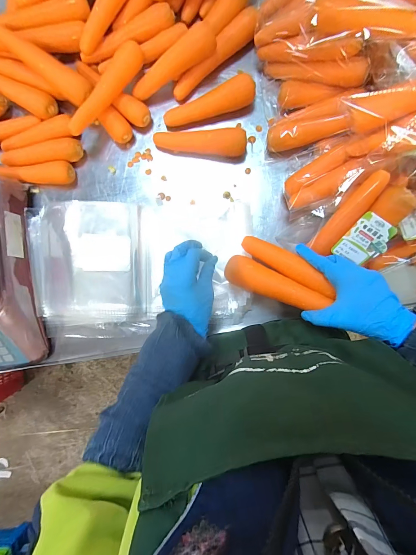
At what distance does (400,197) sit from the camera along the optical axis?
0.396 m

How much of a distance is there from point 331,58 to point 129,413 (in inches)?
23.02

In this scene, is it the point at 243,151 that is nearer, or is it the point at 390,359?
the point at 390,359

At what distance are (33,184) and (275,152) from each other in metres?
0.459

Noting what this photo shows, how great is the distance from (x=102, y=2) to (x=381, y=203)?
57.5cm

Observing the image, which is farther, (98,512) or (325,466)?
(98,512)

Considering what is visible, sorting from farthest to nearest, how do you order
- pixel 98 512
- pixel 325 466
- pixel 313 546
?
pixel 98 512, pixel 325 466, pixel 313 546

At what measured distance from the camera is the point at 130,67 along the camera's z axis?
0.504 meters

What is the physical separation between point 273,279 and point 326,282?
0.245 feet

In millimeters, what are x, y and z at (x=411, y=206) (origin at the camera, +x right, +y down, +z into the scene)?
(279, -97, 395)

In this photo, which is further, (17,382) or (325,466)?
(17,382)

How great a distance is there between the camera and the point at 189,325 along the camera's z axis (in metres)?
0.389

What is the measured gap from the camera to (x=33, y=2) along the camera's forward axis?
516 mm

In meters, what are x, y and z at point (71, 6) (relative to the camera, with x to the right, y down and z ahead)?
(-0.245, -0.485, 0.516)

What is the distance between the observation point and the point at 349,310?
1.226 feet

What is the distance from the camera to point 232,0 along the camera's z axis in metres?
0.493

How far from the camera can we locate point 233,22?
0.497 m

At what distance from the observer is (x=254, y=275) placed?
17.32 inches

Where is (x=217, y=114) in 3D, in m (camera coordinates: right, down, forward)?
(0.017, -0.304, 0.539)

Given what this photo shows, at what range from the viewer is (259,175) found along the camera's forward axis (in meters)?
0.529

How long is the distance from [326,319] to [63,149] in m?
0.527

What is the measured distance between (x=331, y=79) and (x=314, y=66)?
0.115 ft

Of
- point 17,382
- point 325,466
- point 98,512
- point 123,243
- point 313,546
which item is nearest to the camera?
point 313,546
